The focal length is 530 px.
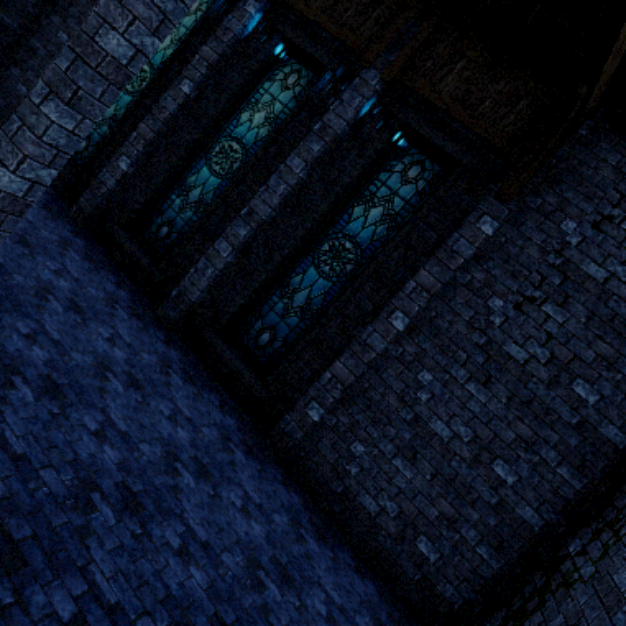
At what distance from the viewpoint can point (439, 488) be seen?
801cm

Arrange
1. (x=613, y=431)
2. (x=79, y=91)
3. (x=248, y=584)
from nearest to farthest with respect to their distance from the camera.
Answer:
(x=79, y=91) → (x=248, y=584) → (x=613, y=431)

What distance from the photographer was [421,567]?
8018 millimetres

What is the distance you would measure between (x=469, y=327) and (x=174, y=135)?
6.54m

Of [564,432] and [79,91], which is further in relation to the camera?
[564,432]

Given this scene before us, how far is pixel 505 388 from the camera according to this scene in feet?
25.7

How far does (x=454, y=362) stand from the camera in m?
8.05

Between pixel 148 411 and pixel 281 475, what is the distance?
2.52 meters

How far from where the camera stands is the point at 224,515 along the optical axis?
20.9 ft

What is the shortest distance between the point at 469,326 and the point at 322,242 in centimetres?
282

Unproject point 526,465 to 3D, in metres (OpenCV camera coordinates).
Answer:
(2.90, 2.03, 7.72)

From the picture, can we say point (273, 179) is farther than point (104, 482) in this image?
Yes

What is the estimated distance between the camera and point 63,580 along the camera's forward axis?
13.4ft

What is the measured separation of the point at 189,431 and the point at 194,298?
9.15 ft

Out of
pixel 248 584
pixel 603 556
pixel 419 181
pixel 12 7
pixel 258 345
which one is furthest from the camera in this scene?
pixel 12 7

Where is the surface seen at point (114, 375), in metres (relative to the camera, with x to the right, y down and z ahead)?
(-2.63, 0.79, 6.87)

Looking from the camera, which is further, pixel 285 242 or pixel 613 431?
pixel 285 242

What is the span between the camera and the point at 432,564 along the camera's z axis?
26.2 ft

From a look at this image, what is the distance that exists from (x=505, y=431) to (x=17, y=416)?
20.4 ft

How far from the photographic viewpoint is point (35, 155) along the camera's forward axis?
15.2 ft

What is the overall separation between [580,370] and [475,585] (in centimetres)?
327

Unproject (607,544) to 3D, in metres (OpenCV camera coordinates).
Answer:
(3.19, 2.47, 6.32)

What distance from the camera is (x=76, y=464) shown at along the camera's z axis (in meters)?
5.11
